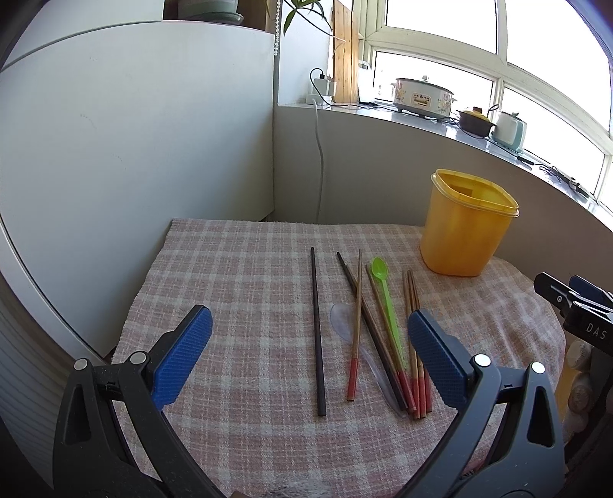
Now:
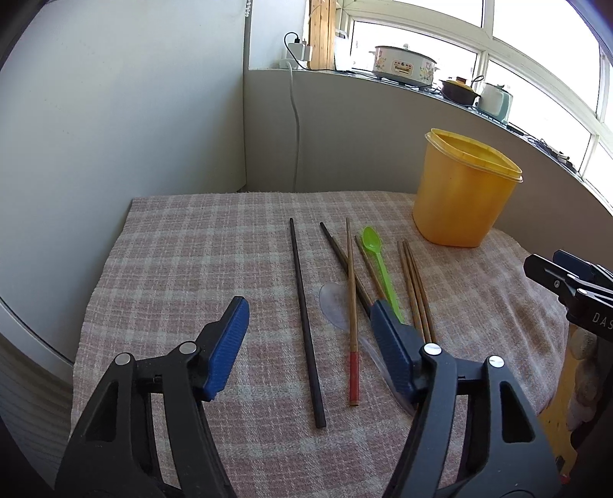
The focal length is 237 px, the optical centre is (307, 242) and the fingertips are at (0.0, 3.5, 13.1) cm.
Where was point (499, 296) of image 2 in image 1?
[492, 321]
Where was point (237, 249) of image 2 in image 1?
[265, 271]
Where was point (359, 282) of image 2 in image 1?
[365, 303]
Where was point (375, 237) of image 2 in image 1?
[383, 266]
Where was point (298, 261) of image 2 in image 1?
[316, 283]
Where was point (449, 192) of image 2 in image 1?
[448, 229]
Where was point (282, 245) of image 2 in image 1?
[303, 270]
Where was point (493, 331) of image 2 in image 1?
[482, 352]
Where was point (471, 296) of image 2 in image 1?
[465, 320]
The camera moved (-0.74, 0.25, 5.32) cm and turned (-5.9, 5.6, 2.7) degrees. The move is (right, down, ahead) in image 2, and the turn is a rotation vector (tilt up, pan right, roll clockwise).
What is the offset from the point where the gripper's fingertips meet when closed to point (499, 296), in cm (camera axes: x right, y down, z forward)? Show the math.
In image 1: (492, 321)
Lens distortion: large, but it has little effect on this depth
With the camera's turn undone = (492, 321) rotated by (5.9, -5.6, -2.7) degrees = (456, 283)
Parallax in x = 456 - 499 = -43 px
Pixels from centre = 456 - 307 = 149 px
Depth = (focal length * move right - pixels from centre * move ahead) / parallax = (237 * (-0.74) - 149 * 5.32) / (-43) = (-175.38 - 792.68) / (-43) = -968.06 / (-43) = 22.5 cm
Right of the camera ≈ 24.9 cm
Down from the camera ≈ 7.0 cm
From the fingertips = (right, down, depth) - fingertips = (24.9, 7.0, 22.5) - (0.0, 3.5, 13.1) = (24.9, 3.5, 9.4) cm
Is that point where the fingertips would close? no
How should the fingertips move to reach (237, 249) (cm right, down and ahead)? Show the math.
In image 1: (265, 271)
Lens distortion: small
With the camera's turn undone = (265, 271) rotated by (5.9, -5.6, -2.7) degrees = (242, 249)
Parallax in x = 242 - 237 = 5 px, too small to triangulate
Depth ≈ 25.2 cm
Right of the camera ≈ -7.8 cm
Down from the camera ≈ 0.8 cm
From the fingertips = (right, down, depth) - fingertips = (-7.8, 0.8, 25.2) - (0.0, 3.5, 13.1) = (-7.8, -2.7, 12.1) cm
Is that point where the fingertips would close? no
